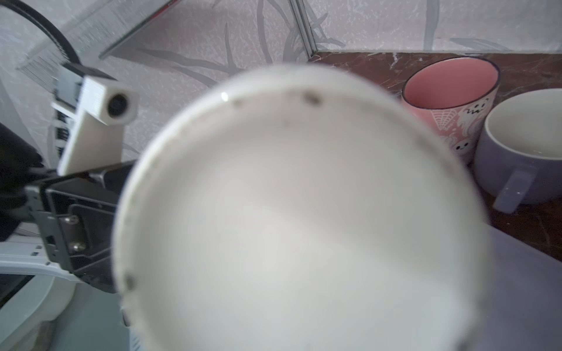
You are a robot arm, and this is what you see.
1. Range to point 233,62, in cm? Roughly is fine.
64 cm
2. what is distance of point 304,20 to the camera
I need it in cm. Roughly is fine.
67 cm
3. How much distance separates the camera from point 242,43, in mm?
631 mm
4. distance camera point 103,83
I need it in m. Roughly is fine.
0.15 m
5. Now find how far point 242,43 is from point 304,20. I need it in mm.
230 mm
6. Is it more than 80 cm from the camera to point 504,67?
no
